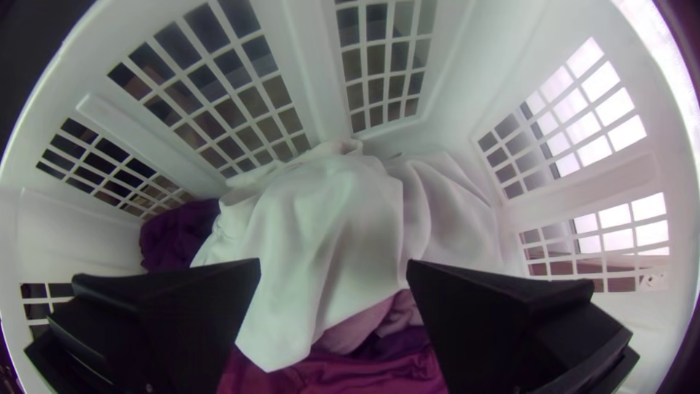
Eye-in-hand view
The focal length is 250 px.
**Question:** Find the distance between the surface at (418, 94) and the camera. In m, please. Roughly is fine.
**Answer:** 0.24 metres

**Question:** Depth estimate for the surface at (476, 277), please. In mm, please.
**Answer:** 65 millimetres

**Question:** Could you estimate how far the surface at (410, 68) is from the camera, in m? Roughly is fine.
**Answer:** 0.21 metres

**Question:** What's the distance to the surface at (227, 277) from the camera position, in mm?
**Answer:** 79 millimetres

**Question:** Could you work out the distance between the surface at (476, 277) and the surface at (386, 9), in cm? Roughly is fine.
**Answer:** 18 centimetres

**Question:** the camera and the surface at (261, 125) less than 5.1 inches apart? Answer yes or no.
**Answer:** no

